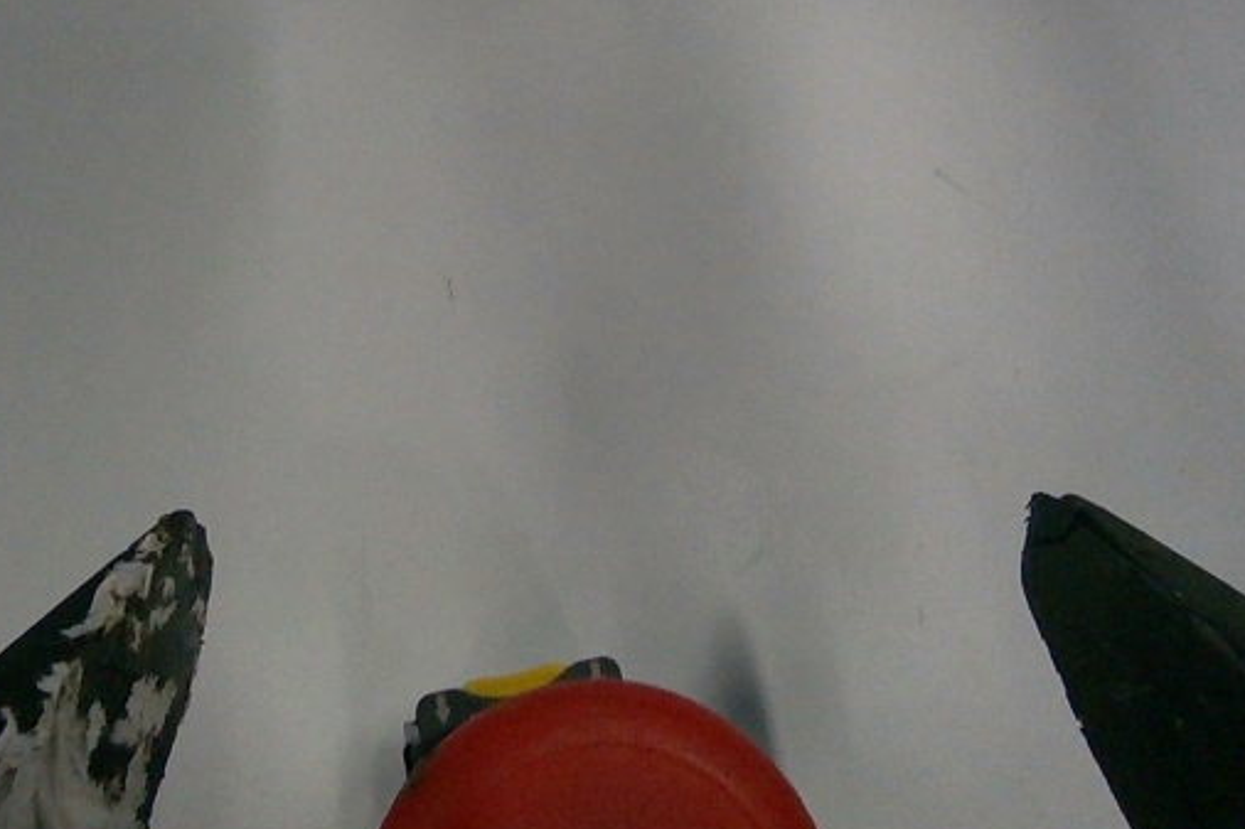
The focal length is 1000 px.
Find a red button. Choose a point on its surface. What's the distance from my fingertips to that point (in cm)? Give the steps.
Where the fingertips would meet: at (631, 543), depth: about 10.0 cm
Red button: at (581, 781), depth: about 7.8 cm
Forward = object depth - fingertip depth = 7.8 - 10.0 = -2.2 cm
Right of the fingertips: about -0.6 cm
Down from the fingertips: about 1.4 cm
Total distance = sqrt(forward^2 + right^2 + down^2) = sqrt((-2.2)^2 + (-0.6)^2 + 1.4^2) = 2.7 cm
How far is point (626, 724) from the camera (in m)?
0.08
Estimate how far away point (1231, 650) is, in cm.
7.5
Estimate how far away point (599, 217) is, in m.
0.17
